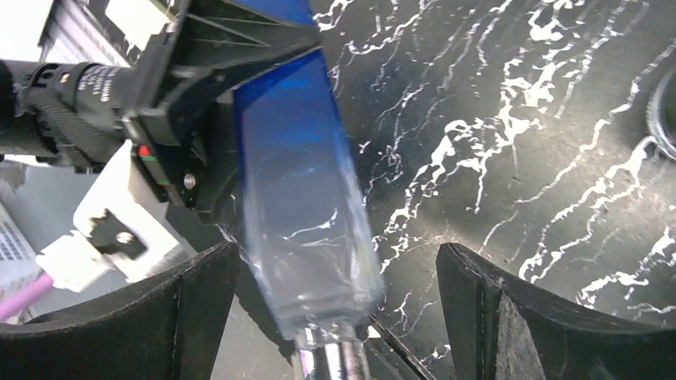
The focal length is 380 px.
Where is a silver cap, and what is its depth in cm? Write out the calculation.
Pixel: (330, 364)
Edge pixels: (294, 368), (364, 352)
Size in the image = √((364 - 294)² + (368 - 352)²) = 72 px
Physical size ≈ 3.2 cm
Distance from the camera = focal length · physical size / size in the image = 380 · 3.2 / 72 = 16.9 cm
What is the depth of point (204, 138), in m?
0.24
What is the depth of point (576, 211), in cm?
33.5
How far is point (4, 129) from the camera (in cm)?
20.5
